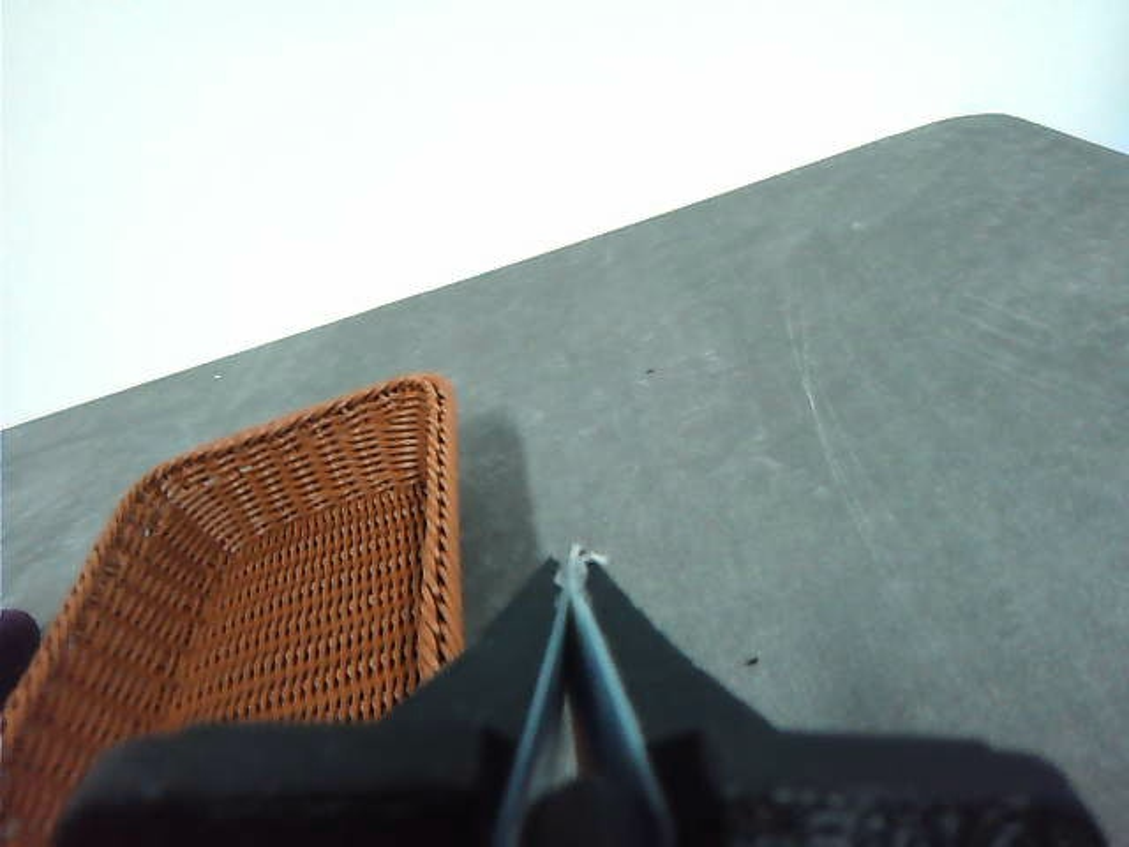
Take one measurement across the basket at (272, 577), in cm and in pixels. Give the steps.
Real size: about 19.6 cm
Opposite edges: (17, 685), (455, 520)
Size in the image = sqrt((455 - 17)^2 + (685 - 520)^2) = 468 px
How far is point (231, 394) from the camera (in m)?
0.691
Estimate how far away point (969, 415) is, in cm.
39.9
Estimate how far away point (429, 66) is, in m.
0.655
